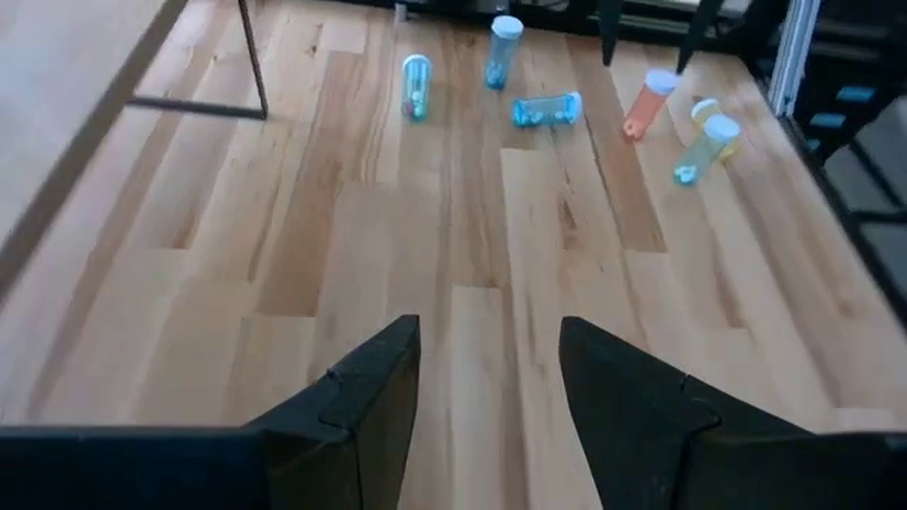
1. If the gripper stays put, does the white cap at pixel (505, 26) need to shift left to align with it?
yep
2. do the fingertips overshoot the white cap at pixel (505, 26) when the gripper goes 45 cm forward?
yep
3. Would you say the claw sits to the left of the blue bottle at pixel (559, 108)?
yep
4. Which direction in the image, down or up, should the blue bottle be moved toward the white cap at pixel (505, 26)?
up
